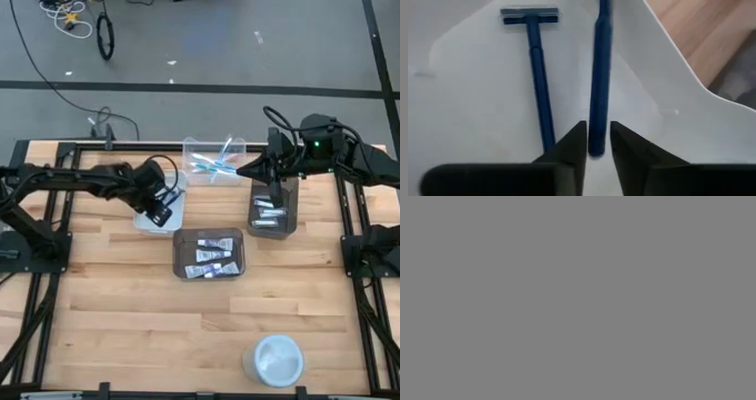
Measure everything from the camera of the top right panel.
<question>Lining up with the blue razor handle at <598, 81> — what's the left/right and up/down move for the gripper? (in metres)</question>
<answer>left by 0.002, up by 0.030</answer>
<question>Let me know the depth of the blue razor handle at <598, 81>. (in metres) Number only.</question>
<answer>0.101</answer>
